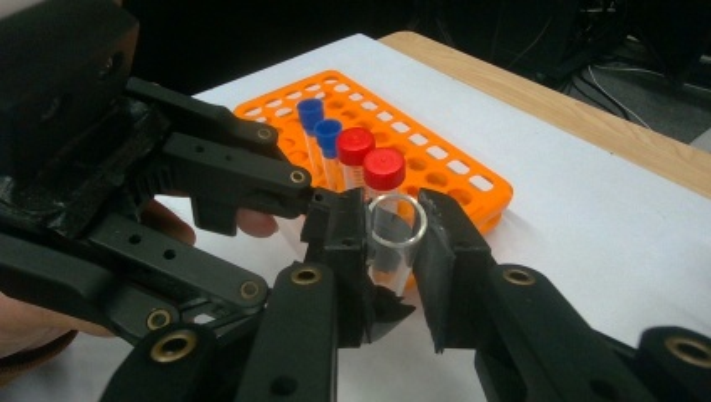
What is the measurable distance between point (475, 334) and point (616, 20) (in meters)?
2.03

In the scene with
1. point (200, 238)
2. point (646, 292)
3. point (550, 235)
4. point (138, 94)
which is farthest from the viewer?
point (200, 238)

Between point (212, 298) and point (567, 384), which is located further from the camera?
point (212, 298)

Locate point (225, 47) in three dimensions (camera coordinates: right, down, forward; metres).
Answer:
(-0.349, -0.413, 0.980)

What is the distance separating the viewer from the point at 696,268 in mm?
255

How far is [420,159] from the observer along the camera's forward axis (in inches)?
11.20

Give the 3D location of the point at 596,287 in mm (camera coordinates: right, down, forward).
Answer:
(167, 60, 251)

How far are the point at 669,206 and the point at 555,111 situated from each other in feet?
0.58

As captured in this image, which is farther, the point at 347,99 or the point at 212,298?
the point at 347,99

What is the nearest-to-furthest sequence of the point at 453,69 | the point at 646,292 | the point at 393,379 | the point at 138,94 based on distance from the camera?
the point at 138,94, the point at 393,379, the point at 646,292, the point at 453,69

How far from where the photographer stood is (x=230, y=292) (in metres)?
0.10

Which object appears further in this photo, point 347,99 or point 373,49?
point 373,49

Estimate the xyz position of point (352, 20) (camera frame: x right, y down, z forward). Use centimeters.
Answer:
(-0.7, -65.5, 132.4)

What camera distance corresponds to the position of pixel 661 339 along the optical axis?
5.4 cm

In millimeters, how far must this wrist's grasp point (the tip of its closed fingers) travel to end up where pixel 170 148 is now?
77

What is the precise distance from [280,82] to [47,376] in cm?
38.0

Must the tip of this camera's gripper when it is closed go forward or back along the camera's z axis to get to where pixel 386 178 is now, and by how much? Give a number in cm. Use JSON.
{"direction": "forward", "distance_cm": 5.9}

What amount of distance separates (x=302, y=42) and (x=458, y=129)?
0.95 m

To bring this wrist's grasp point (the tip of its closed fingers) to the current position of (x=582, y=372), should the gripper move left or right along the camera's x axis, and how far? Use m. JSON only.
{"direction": "right", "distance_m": 0.020}

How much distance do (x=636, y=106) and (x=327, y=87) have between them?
160.0cm

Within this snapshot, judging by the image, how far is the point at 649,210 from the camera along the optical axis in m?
0.29

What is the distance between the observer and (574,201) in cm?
30.5

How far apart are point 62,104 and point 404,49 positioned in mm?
538

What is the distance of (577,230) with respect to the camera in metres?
0.28

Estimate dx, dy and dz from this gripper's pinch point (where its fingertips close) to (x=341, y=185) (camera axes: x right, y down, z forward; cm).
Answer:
(-1.7, -1.6, 11.6)

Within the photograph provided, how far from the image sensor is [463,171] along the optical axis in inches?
11.70

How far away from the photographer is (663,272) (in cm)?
25.5
